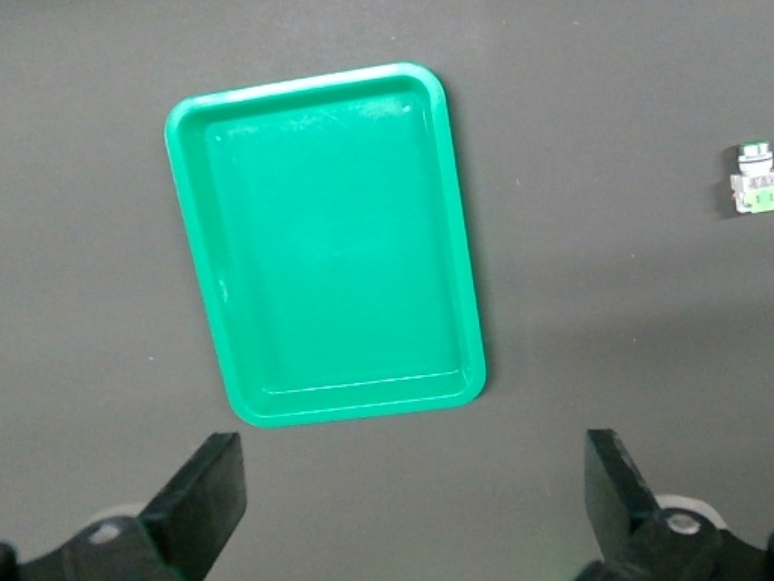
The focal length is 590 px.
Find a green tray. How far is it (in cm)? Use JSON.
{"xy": [319, 185], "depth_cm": 57.1}
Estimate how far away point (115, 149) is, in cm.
57.5
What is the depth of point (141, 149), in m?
0.574
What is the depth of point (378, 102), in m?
0.550
